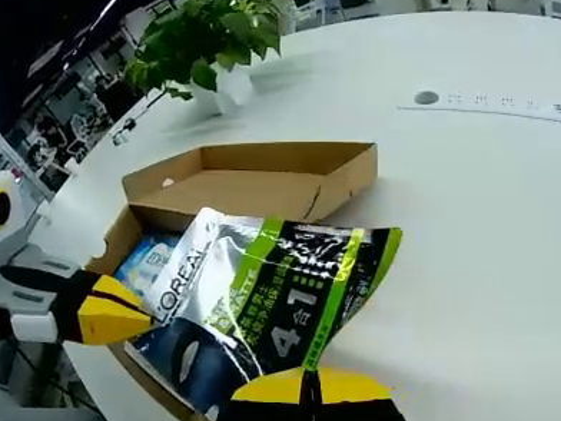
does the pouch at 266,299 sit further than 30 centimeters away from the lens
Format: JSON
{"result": false}
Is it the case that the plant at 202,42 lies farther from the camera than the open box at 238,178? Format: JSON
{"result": true}
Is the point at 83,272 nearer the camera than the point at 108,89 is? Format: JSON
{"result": true}
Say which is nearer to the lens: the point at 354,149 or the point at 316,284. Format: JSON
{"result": "point at 316,284"}
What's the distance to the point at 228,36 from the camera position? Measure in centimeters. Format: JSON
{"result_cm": 54.7}
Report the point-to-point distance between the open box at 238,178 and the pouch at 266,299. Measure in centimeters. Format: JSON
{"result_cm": 27.3}
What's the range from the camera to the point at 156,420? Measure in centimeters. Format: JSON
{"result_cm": 25.0}
